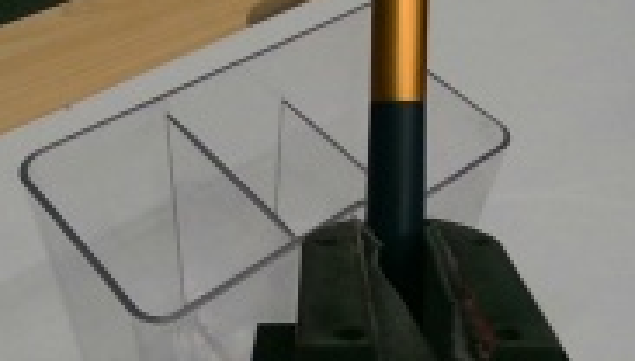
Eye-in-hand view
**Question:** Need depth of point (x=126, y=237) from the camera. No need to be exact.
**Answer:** 0.22 m

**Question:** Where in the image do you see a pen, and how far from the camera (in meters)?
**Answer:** (x=400, y=26), 0.11 m

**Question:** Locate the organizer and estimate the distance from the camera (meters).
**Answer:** (x=248, y=203), 0.19 m

